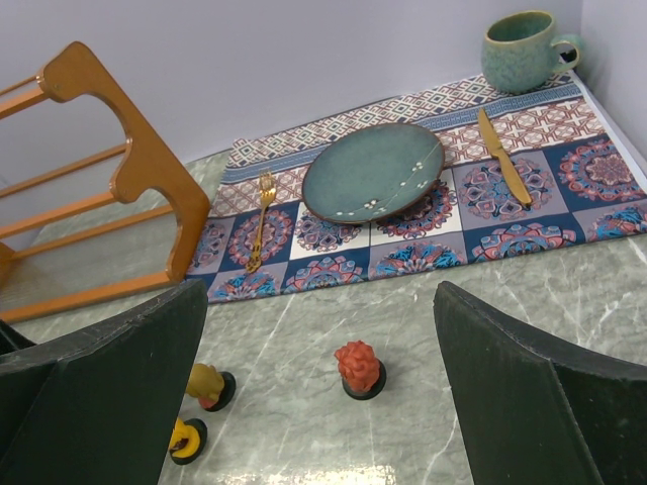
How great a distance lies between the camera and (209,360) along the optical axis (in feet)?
1.620

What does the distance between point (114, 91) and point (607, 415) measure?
647 millimetres

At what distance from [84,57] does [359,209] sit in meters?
0.413

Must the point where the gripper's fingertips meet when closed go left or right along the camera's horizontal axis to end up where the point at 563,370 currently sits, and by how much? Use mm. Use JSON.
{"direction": "right", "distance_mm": 45}

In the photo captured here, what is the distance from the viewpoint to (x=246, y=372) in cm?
46.3

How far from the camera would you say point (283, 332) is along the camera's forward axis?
479mm

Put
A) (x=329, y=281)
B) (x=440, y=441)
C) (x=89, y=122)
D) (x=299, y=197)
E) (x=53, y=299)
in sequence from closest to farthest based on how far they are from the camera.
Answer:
(x=440, y=441) → (x=329, y=281) → (x=299, y=197) → (x=53, y=299) → (x=89, y=122)

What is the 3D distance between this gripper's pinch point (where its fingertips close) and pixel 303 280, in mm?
367

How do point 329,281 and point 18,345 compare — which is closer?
point 18,345

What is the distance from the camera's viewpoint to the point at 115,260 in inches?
28.05

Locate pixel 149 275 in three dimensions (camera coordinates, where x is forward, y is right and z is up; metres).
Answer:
(0.607, -0.280, -0.053)

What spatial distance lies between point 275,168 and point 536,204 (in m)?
0.433

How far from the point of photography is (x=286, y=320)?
0.489 m

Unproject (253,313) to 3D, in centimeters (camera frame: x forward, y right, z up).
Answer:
(51.6, -10.2, -9.5)

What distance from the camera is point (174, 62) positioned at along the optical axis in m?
0.715

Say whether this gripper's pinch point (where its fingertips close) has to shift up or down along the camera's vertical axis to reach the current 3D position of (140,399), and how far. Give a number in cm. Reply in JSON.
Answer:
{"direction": "down", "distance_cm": 2.2}

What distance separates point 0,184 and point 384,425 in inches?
40.20

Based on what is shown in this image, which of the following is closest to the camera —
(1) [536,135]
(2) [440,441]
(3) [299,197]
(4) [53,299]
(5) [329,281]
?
(2) [440,441]

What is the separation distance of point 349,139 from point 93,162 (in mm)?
416

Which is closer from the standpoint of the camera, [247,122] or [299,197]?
[299,197]

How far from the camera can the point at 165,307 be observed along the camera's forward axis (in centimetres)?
11.4

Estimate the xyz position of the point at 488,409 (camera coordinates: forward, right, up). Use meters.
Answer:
(0.096, 0.038, -0.041)

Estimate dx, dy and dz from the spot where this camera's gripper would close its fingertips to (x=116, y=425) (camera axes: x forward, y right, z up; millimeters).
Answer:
(-60, -44, -24)

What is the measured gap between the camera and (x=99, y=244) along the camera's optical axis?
2.530 feet

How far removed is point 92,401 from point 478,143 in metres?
0.574

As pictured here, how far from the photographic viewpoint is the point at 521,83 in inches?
23.02

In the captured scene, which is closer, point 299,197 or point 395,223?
point 395,223
